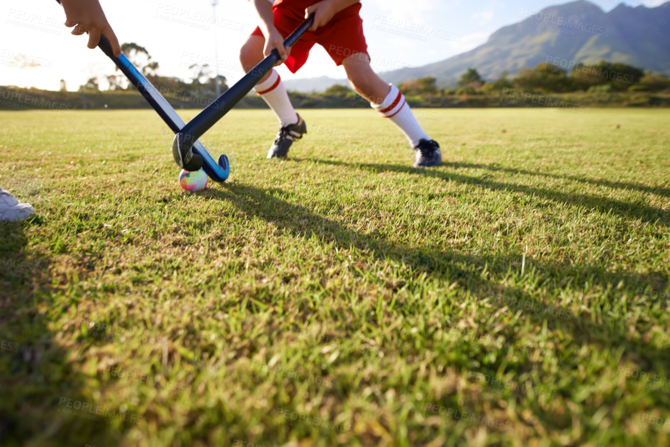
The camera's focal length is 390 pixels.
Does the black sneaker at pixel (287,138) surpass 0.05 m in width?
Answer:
yes
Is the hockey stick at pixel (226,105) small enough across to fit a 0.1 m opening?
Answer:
yes
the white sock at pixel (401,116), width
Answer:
0.10 m
